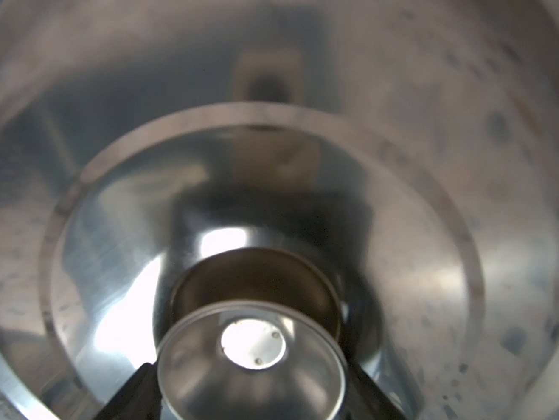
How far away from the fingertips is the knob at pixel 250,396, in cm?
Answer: roughly 0.7 centimeters
